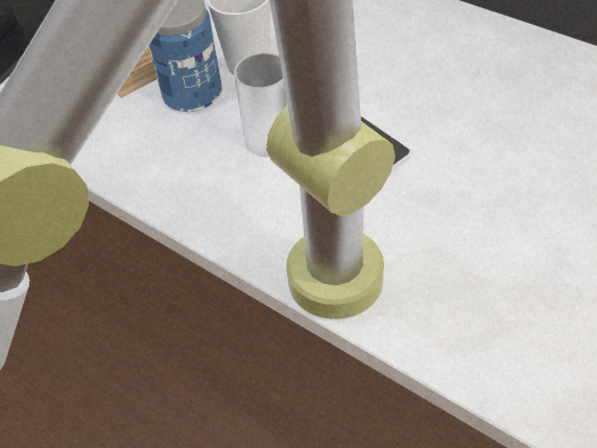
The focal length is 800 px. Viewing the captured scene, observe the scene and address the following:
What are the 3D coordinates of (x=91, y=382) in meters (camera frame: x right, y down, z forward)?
(-0.414, 0.317, 1.575)

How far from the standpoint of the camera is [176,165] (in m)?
1.007

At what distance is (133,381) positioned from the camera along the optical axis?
1.571 m

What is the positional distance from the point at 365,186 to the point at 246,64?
31.7 centimetres

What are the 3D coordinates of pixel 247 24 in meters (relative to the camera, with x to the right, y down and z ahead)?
(-0.065, -0.253, 1.026)

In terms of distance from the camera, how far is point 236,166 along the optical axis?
3.277 ft

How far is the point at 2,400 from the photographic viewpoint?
1.560 m

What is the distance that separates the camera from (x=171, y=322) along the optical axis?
165.6cm

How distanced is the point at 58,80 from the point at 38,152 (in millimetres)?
47

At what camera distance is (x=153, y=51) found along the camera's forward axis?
100.2 centimetres

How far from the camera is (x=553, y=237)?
0.897 m

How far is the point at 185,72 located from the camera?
1011mm

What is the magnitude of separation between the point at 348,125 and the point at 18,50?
2.279 ft

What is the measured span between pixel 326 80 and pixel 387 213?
340 millimetres

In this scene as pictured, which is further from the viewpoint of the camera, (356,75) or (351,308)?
(351,308)
